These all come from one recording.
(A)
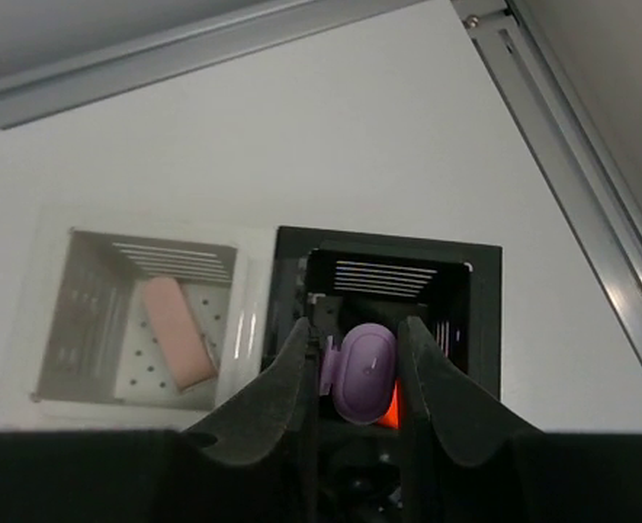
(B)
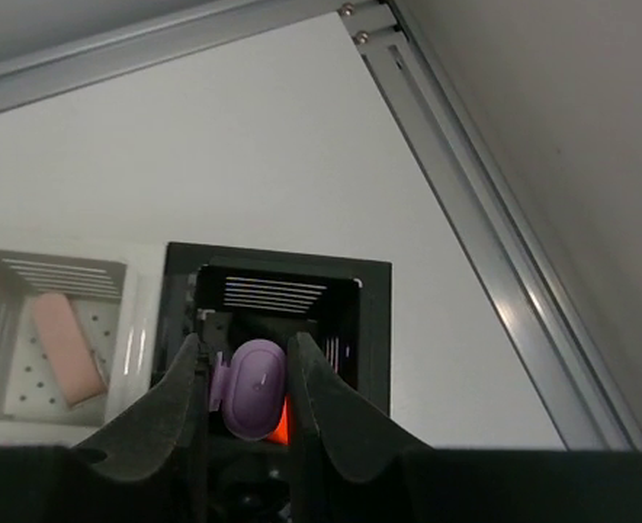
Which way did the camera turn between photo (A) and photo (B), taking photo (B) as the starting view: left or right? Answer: Left
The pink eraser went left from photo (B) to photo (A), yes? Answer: No
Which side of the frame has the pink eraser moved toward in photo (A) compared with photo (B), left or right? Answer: Right
